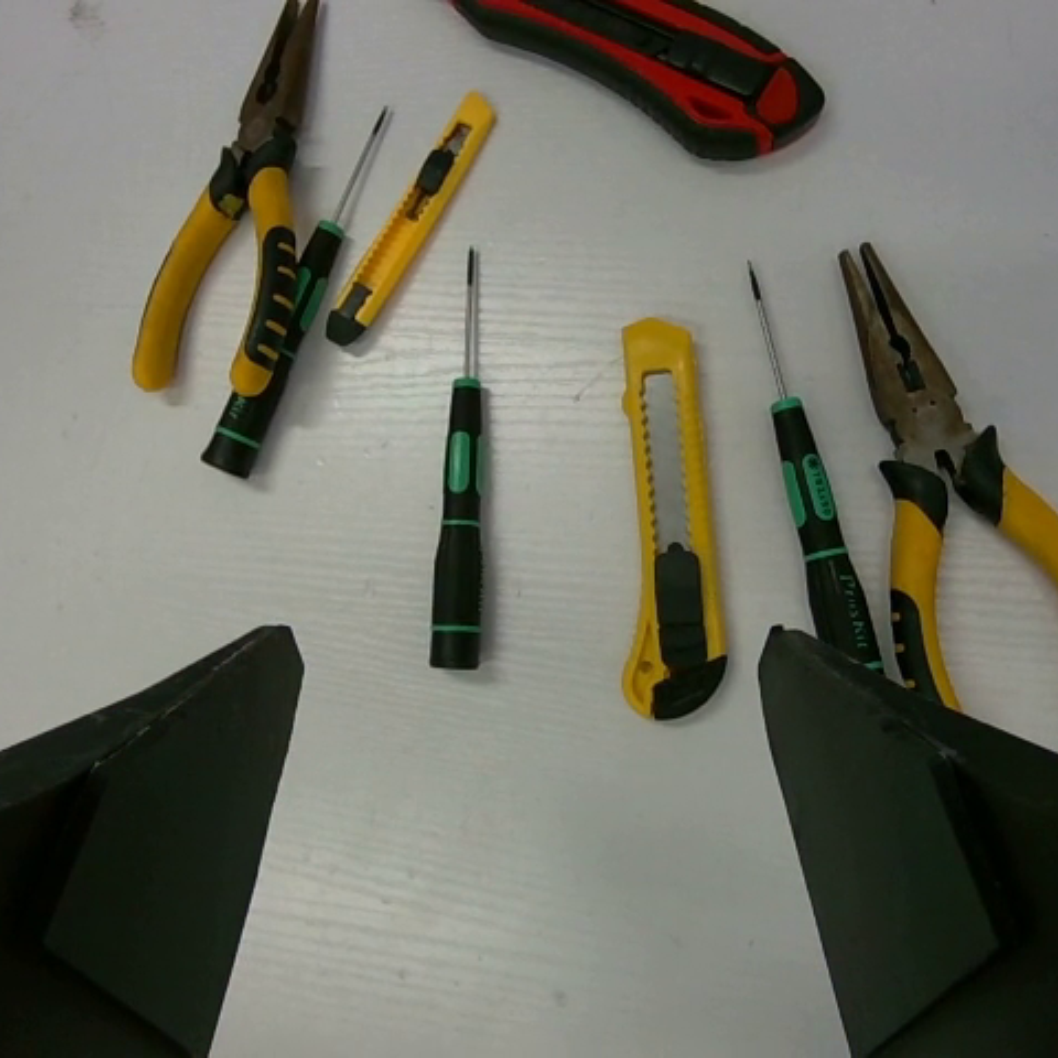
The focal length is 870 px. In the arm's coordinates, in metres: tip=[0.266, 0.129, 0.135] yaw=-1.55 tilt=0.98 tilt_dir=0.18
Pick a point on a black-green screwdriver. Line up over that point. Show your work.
Black-green screwdriver: at (459, 519)
Where the gripper would land: (626, 634)
Offset right in the picture: about -0.052 m
Offset up in the picture: about 0.038 m
Picture right, in the arm's axes = (cos(yaw), sin(yaw)) = (cos(-1.55), sin(-1.55)) = (0.021, -1.000)
Picture up, in the arm's axes = (-sin(yaw), cos(yaw)) = (1.000, 0.021)
Move = offset right * picture right + offset up * picture up = -0.052 * (0.021, -1.000) + 0.038 * (1.000, 0.021) = (0.037, 0.053) m
Goal = tip + move = (0.266, 0.129) + (0.037, 0.053) = (0.303, 0.182) m
Distance to move = sqrt(0.037^2 + 0.053^2) = 0.065 m
Lined up before moving (within 0.02 m)? 0.065 >= 0.02, so no
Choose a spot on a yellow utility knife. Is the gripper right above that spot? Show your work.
Yellow utility knife: at (668, 519)
Where the gripper would land: (626, 634)
Offset right in the picture: about 0.015 m
Offset up in the picture: about 0.037 m
Picture right, in the arm's axes = (cos(yaw), sin(yaw)) = (cos(-1.55), sin(-1.55)) = (0.021, -1.000)
Picture up, in the arm's axes = (-sin(yaw), cos(yaw)) = (1.000, 0.021)
Move = offset right * picture right + offset up * picture up = 0.015 * (0.021, -1.000) + 0.037 * (1.000, 0.021) = (0.037, -0.014) m
Goal = tip + move = (0.266, 0.129) + (0.037, -0.014) = (0.303, 0.115) m
Distance to move = sqrt(0.037^2 + (-0.014)^2) = 0.040 m
Lined up (within 0.02 m)? 0.040 >= 0.02, so no
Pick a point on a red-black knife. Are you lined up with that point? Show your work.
Red-black knife: at (642, 45)
Where the gripper would land: (626, 634)
Offset right in the picture: about 0.011 m
Offset up in the picture: about 0.190 m
Picture right, in the arm's axes = (cos(yaw), sin(yaw)) = (cos(-1.55), sin(-1.55)) = (0.021, -1.000)
Picture up, in the arm's axes = (-sin(yaw), cos(yaw)) = (1.000, 0.021)
Move = offset right * picture right + offset up * picture up = 0.011 * (0.021, -1.000) + 0.190 * (1.000, 0.021) = (0.190, -0.007) m
Goal = tip + move = (0.266, 0.129) + (0.190, -0.007) = (0.456, 0.122) m
Distance to move = sqrt(0.190^2 + (-0.007)^2) = 0.190 m
Lined up (within 0.02 m)? 0.190 >= 0.02, so no
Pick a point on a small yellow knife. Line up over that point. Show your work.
Small yellow knife: at (411, 210)
Where the gripper would land: (626, 634)
Offset right in the picture: about -0.073 m
Offset up in the picture: about 0.150 m
Picture right, in the arm's axes = (cos(yaw), sin(yaw)) = (cos(-1.55), sin(-1.55)) = (0.021, -1.000)
Picture up, in the arm's axes = (-sin(yaw), cos(yaw)) = (1.000, 0.021)
Move = offset right * picture right + offset up * picture up = -0.073 * (0.021, -1.000) + 0.150 * (1.000, 0.021) = (0.148, 0.076) m
Goal = tip + move = (0.266, 0.129) + (0.148, 0.076) = (0.414, 0.205) m
Distance to move = sqrt(0.148^2 + 0.076^2) = 0.166 m
Lined up before moving (within 0.02 m)? 0.166 >= 0.02, so no
